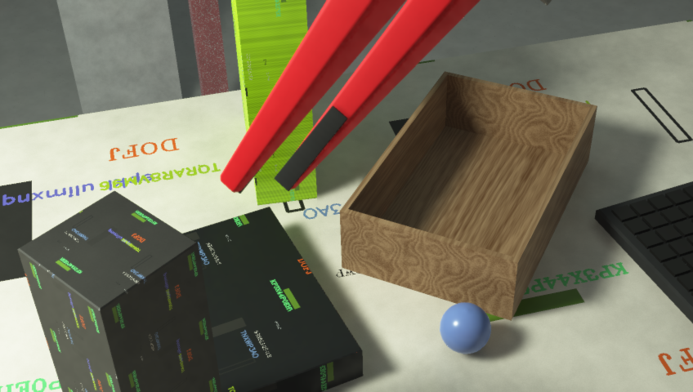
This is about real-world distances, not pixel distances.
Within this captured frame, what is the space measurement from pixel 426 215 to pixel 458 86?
0.150 metres

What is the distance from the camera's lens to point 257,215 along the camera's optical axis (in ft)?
2.851

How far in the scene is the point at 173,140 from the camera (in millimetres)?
1013

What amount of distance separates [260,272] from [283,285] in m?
0.026

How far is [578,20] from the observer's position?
289.3 cm

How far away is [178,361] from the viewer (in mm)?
580

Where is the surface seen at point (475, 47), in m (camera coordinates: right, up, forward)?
(0.362, 0.418, 2.790)

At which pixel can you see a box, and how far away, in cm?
(270, 311), 77.7 cm

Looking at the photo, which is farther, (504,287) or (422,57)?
(504,287)

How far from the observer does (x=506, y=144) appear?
98.8cm

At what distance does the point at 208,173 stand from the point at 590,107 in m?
0.370

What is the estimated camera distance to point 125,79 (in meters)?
2.453

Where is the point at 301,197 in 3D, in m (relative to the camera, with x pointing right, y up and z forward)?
(-0.042, -0.001, 0.929)

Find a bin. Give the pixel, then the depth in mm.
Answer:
(469, 193), 929 mm

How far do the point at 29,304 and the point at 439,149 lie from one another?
412 millimetres

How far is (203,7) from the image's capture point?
2144mm

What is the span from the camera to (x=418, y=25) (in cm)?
35.2

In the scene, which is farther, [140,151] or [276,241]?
[140,151]

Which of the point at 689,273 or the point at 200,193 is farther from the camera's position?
the point at 200,193
